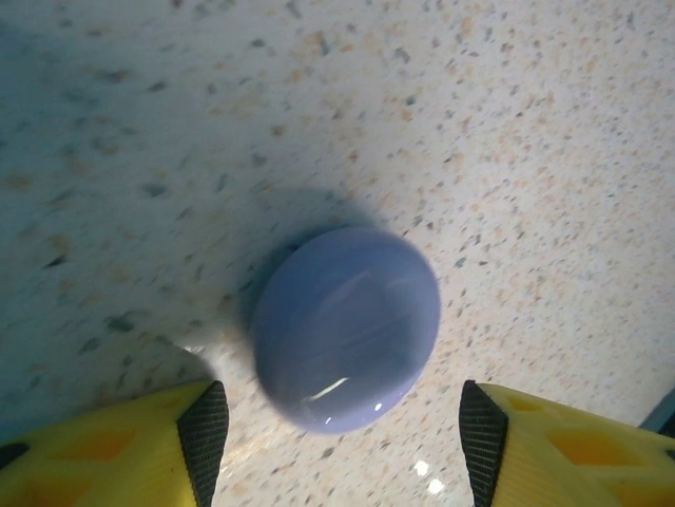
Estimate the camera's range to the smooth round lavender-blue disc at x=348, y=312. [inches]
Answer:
Estimated at 3.3 in.
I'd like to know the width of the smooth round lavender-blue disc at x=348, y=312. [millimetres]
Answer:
About 46 mm, judging by the image.
